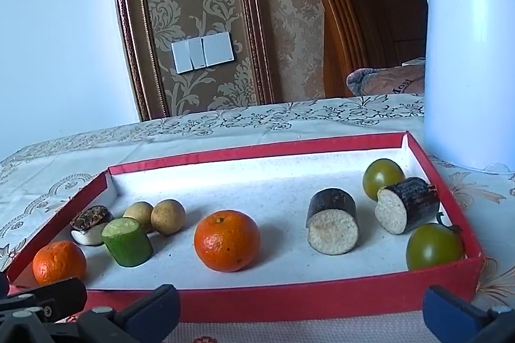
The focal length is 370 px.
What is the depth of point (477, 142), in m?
0.32
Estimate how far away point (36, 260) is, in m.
0.23
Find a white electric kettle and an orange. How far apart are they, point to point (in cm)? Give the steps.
White electric kettle: pixel (495, 91), depth ≈ 30.0 cm
Orange: pixel (228, 236), depth ≈ 23.0 cm
Offset across the image ≈ 25.8 cm
Depth offset = 30.0 − 23.0 = 7.0 cm
Straight-line distance = √(offset across the image² + depth offset²) = √(25.8² + 7.0²) = 26.7 cm
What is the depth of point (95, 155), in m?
0.55
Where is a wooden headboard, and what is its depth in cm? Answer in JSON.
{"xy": [374, 6], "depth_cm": 118.4}
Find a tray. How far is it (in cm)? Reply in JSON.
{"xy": [269, 182], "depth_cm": 35.1}
